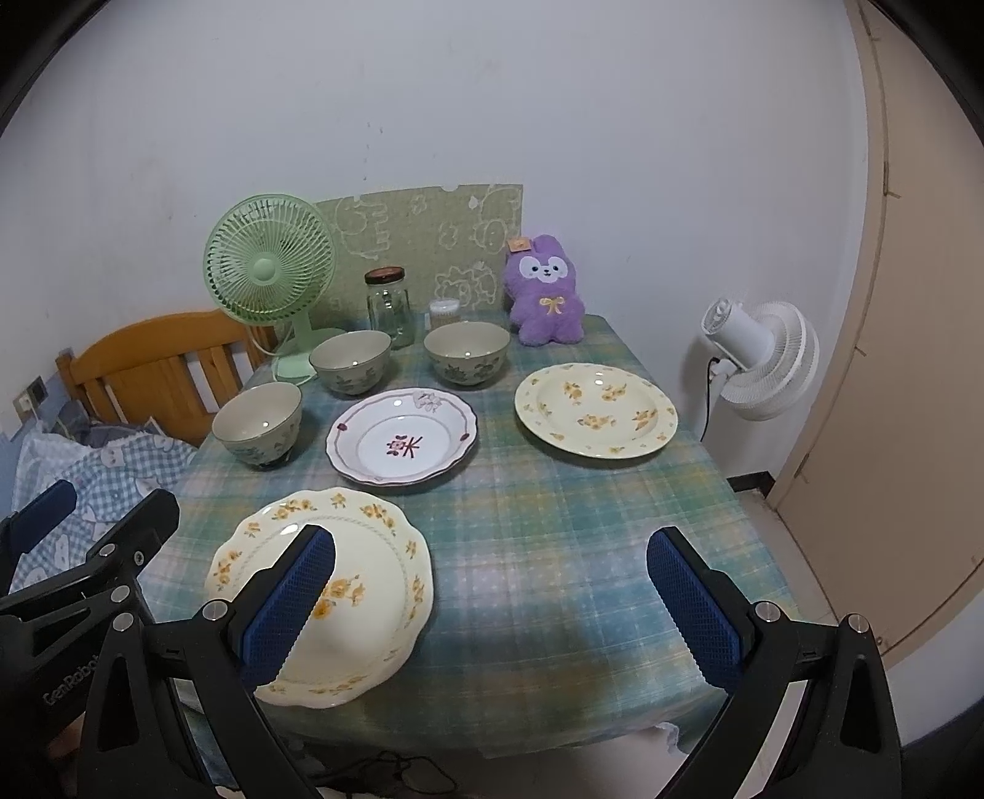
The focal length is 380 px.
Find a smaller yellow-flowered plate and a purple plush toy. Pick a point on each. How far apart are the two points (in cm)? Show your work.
Smaller yellow-flowered plate: at (585, 409), depth: about 49.2 cm
Purple plush toy: at (548, 309), depth: about 63.0 cm
Gap across the image: about 17.8 cm
Depth gap = 63.0 - 49.2 = 13.8 cm
Distance = sqrt(gap across the image^2 + depth gap^2) = sqrt(17.8^2 + 13.8^2) = 22.5 cm
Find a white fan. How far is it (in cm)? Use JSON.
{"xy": [770, 345], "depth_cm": 62.9}
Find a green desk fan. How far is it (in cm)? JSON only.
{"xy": [268, 254], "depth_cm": 43.2}
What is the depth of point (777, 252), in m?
0.696
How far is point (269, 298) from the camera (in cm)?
47.5
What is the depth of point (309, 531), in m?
0.099
